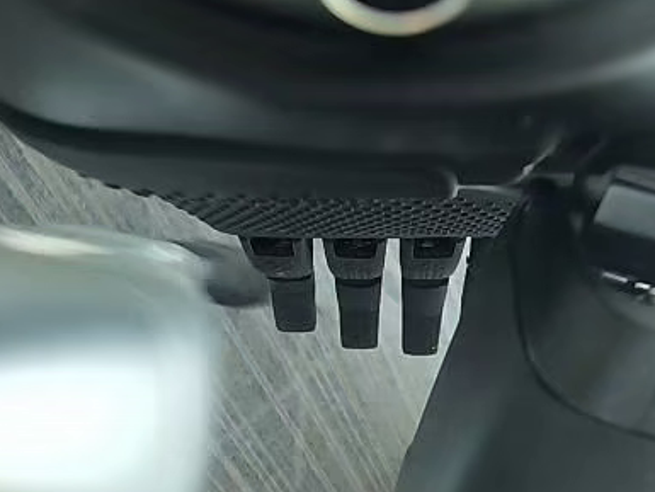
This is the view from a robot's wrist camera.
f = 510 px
camera-to-point x=181, y=183 distance: 68 millimetres.
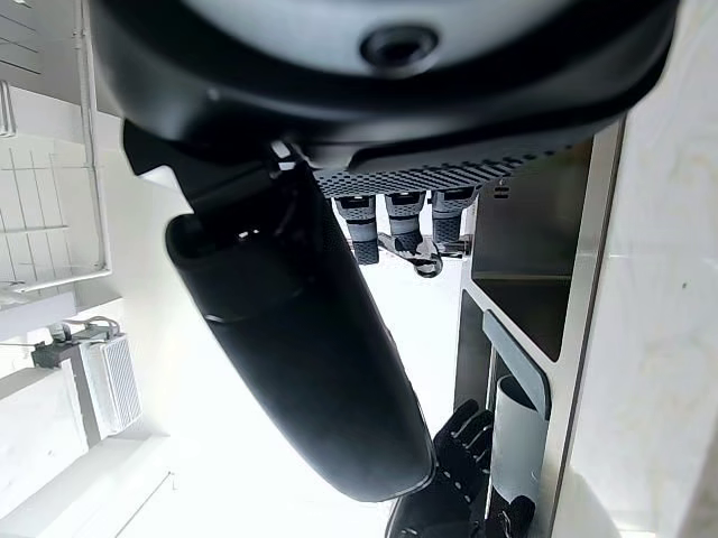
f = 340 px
camera-to-point x=644, y=132 distance: 179 millimetres.
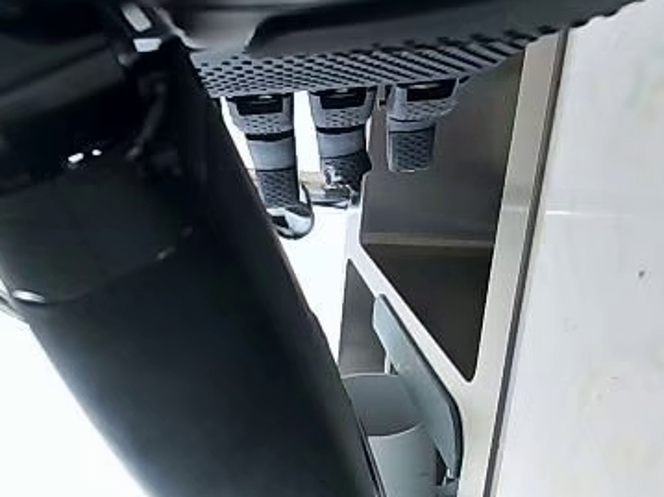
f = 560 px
camera-to-point x=158, y=379 distance: 69 millimetres.
